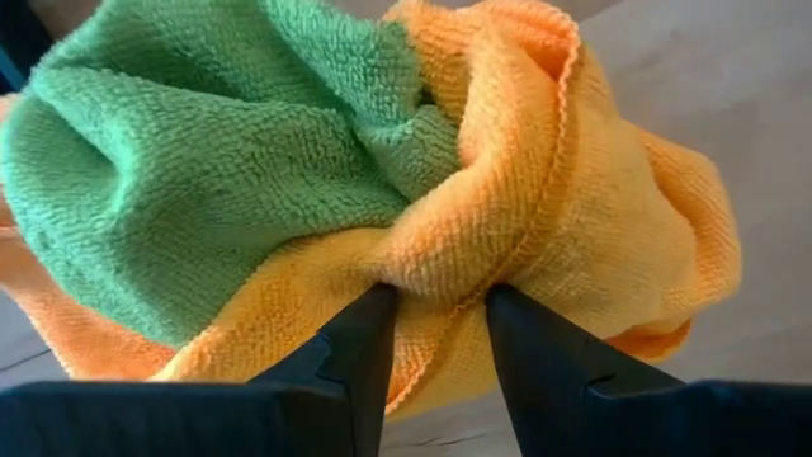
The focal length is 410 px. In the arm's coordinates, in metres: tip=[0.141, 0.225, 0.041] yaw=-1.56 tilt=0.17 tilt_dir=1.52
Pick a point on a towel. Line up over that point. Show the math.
Towel: pixel (258, 164)
Spot straight below the gripper: (446, 303)
Offset right in the image ≈ -0.040 m
Offset up in the image ≈ 0.039 m
Image right, in the arm's axes = (cos(yaw), sin(yaw)) = (cos(-1.56), sin(-1.56)) = (0.011, -1.000)
Image up, in the arm's axes = (-sin(yaw), cos(yaw)) = (1.000, 0.011)
Move = offset right × image right + offset up × image up = -0.040 × (0.011, -1.000) + 0.039 × (1.000, 0.011) = (0.039, 0.040) m
Target = tip + move = (0.141, 0.225) + (0.039, 0.040) = (0.180, 0.265) m
Distance to move = √(0.039² + 0.040²) = 0.056 m
Lined up before the move (within 0.02 m)? 0.056 ≥ 0.02, so no
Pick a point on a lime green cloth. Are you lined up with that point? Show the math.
Lime green cloth: pixel (223, 128)
Spot straight below the gripper: (446, 303)
Offset right in the image ≈ -0.045 m
Offset up in the image ≈ 0.046 m
Image right, in the arm's axes = (cos(yaw), sin(yaw)) = (cos(-1.56), sin(-1.56)) = (0.011, -1.000)
Image up, in the arm's axes = (-sin(yaw), cos(yaw)) = (1.000, 0.011)
Move = offset right × image right + offset up × image up = -0.045 × (0.011, -1.000) + 0.046 × (1.000, 0.011) = (0.046, 0.046) m
Target = tip + move = (0.141, 0.225) + (0.046, 0.046) = (0.187, 0.271) m
Distance to move = √(0.046² + 0.046²) = 0.065 m
Lined up (within 0.02 m)? 0.065 ≥ 0.02, so no
